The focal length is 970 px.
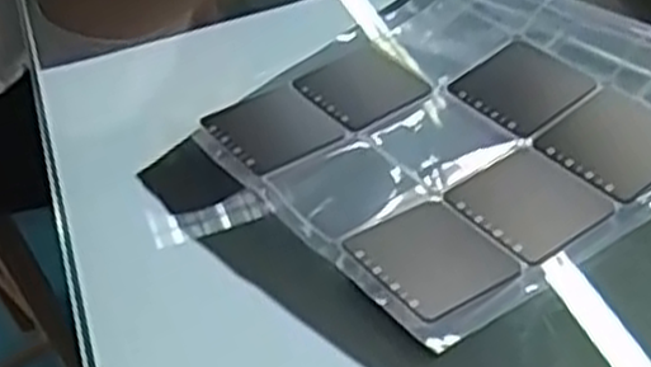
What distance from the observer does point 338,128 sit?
453 millimetres

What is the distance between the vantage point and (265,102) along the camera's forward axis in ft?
1.583

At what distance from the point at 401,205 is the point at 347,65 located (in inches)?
4.46

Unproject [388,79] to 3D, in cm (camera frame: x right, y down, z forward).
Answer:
(3.1, -5.2, 47.9)

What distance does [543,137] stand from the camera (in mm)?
431

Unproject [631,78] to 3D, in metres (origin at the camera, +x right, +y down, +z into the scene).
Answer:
(0.145, -0.050, 0.453)

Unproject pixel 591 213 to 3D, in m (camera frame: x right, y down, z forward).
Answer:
(0.109, 0.013, 0.393)

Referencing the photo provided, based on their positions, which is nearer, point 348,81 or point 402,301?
point 402,301

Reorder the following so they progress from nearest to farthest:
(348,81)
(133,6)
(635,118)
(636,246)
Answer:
(636,246)
(635,118)
(348,81)
(133,6)

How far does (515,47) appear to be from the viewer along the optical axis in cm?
47.7

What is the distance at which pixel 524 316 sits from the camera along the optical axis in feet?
1.154

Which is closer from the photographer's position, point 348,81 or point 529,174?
point 529,174

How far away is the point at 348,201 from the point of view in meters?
0.407

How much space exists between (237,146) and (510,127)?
0.126 m

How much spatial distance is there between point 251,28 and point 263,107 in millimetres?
87

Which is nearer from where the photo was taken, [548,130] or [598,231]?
[598,231]

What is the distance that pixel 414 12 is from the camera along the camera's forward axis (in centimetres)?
53.1

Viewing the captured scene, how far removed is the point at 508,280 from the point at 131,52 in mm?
272

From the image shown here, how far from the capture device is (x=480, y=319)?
35.4cm

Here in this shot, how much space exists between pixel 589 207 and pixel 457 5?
173 millimetres

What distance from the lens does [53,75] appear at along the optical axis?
533mm

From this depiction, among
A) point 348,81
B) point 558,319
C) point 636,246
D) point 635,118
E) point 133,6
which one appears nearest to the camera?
point 558,319

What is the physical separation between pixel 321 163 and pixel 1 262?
1.022m
